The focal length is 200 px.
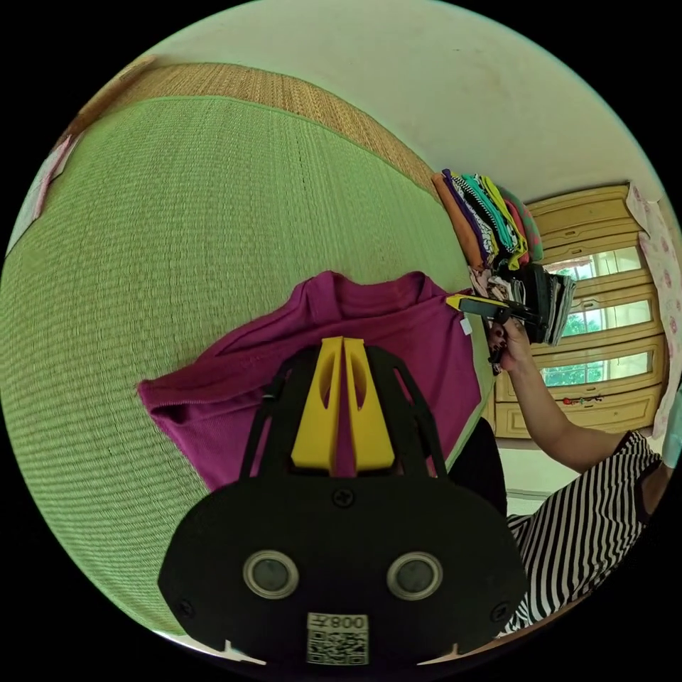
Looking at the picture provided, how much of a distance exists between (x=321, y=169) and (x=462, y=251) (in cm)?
89.8

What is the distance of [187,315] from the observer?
173 mm

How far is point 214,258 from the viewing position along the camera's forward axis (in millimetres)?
193

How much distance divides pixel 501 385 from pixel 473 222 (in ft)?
6.138

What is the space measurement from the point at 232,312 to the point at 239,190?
188 millimetres

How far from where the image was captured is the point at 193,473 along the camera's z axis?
0.494ft

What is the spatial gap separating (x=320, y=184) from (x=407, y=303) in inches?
11.72

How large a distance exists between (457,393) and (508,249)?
0.799 meters

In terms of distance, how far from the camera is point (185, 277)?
0.172 metres

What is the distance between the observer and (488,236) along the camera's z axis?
0.749 metres

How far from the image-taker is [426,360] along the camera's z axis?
42.7cm

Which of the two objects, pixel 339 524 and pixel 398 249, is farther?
pixel 398 249

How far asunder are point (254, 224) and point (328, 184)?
201 millimetres

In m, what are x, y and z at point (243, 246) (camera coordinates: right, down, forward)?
(-0.126, -0.126, 0.217)

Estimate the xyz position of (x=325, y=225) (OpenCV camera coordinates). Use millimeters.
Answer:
(-29, -204, 305)

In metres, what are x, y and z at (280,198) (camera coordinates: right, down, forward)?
(-0.097, -0.229, 0.253)

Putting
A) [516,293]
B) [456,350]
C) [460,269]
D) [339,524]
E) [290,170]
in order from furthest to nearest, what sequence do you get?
[516,293], [460,269], [456,350], [290,170], [339,524]

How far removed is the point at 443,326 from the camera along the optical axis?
19.48 inches

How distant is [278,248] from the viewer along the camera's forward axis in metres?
0.248

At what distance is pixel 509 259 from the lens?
776mm

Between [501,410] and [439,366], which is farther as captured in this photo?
[501,410]

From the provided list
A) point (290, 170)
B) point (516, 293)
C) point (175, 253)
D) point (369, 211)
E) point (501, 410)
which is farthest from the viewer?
point (501, 410)

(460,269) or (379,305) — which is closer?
(379,305)
